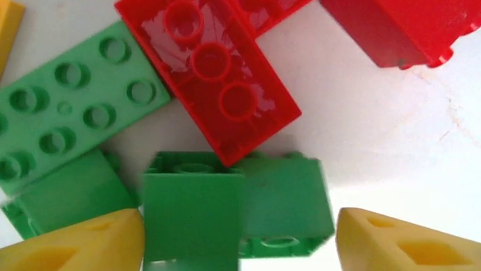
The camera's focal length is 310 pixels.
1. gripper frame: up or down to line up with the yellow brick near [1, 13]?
To aim directly at the yellow brick near [1, 13], the end effector must shift, in its own frame, up.
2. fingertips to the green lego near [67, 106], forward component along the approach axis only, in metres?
In the gripper's forward direction, the gap from the tips to the green lego near [67, 106] measures 0.023 metres.
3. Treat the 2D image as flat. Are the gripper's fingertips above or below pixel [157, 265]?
In the 2D image, the gripper's fingertips are above pixel [157, 265].
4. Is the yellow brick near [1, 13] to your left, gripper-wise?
Yes.
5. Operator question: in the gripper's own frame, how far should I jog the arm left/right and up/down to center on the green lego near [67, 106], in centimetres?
Aligning the claw with the green lego near [67, 106] in the tool frame takes 5.7 centimetres left and 2.8 centimetres up.
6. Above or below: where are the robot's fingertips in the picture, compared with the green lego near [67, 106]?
The robot's fingertips appear below the green lego near [67, 106] in the picture.
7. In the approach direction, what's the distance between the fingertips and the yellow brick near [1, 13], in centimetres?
To be level with the yellow brick near [1, 13], the gripper must still advance 4.2 centimetres.
